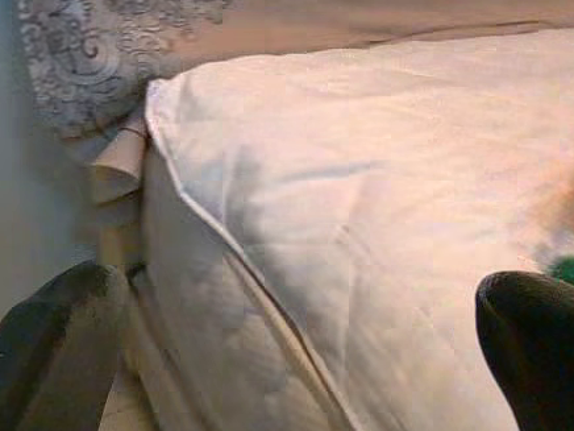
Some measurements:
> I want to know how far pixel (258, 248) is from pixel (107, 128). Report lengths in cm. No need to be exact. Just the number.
27
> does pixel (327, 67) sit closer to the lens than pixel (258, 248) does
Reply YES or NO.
NO
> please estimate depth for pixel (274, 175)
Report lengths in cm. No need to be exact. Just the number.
45
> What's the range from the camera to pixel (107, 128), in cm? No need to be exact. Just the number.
59
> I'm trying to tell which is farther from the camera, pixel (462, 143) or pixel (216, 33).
pixel (216, 33)
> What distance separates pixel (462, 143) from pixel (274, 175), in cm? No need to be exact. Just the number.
17
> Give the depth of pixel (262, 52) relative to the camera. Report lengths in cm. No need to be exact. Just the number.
64
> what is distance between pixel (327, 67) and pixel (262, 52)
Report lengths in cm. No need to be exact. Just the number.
8
